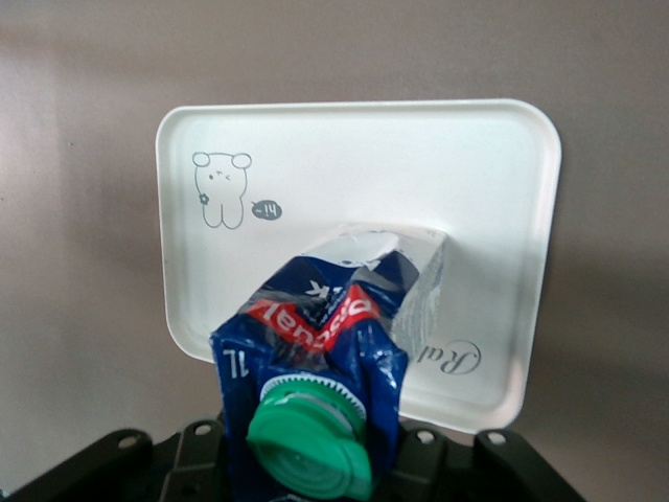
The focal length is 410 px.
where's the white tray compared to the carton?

the white tray is under the carton.

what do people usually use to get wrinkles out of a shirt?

an iron

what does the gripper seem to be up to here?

it looks like it's picking up or putting down a blue and white carton.

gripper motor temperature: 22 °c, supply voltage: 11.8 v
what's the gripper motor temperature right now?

22 °c

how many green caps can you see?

just one

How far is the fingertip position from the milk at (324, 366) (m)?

0.075 metres

